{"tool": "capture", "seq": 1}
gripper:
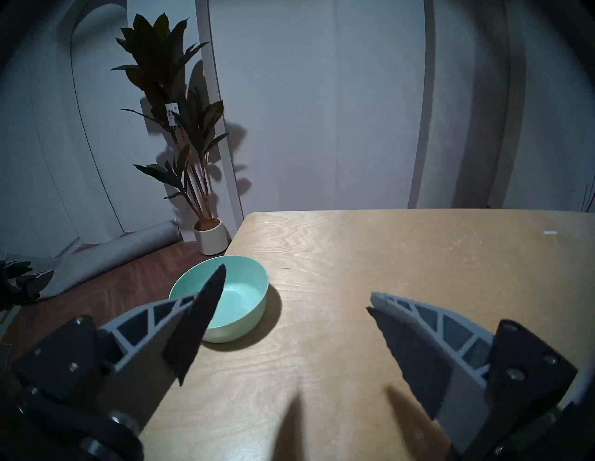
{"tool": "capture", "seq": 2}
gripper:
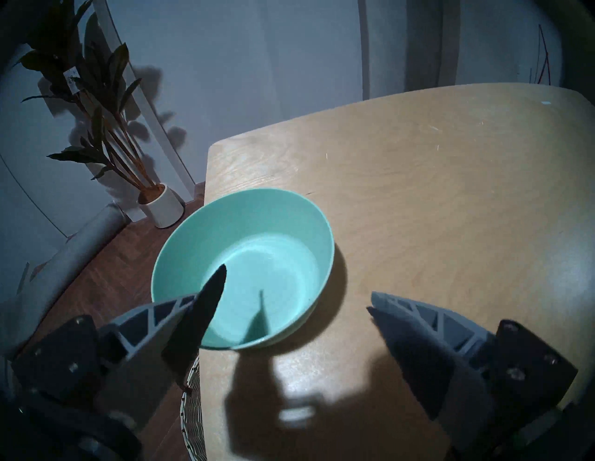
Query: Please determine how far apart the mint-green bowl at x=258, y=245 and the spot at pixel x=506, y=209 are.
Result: 0.23 meters
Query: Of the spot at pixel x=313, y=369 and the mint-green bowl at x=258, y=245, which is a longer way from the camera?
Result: the mint-green bowl at x=258, y=245
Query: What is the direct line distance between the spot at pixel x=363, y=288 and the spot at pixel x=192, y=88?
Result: 1.57 meters
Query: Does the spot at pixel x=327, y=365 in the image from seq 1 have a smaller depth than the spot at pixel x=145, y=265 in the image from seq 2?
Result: yes
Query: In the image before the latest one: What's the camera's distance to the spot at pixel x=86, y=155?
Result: 1.63 meters
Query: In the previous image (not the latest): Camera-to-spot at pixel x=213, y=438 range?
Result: 0.16 meters
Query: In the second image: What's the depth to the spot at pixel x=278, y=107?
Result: 1.47 meters
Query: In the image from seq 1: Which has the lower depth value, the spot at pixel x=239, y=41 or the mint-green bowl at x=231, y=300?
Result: the mint-green bowl at x=231, y=300
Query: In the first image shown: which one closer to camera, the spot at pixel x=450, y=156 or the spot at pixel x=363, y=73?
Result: the spot at pixel x=363, y=73
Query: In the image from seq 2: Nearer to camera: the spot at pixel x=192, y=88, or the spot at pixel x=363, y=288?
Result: the spot at pixel x=363, y=288
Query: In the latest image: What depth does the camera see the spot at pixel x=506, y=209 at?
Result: 0.18 meters
